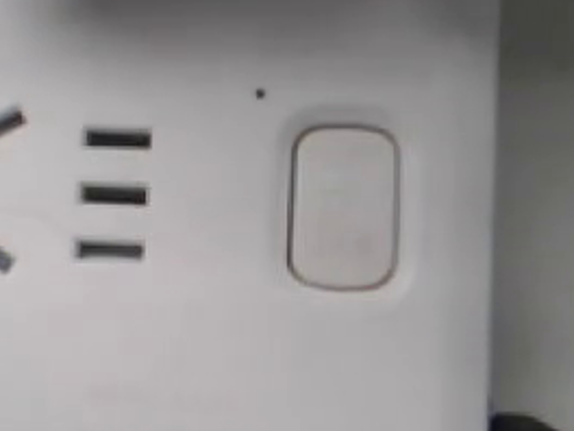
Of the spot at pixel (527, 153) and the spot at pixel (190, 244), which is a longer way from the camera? the spot at pixel (527, 153)
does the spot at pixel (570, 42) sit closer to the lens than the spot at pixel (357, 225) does no
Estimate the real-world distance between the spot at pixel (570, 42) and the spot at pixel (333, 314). 0.058 metres
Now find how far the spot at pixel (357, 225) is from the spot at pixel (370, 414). 0.020 metres
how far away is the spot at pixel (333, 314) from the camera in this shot 0.112 metres
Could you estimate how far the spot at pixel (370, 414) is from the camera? 0.111 metres
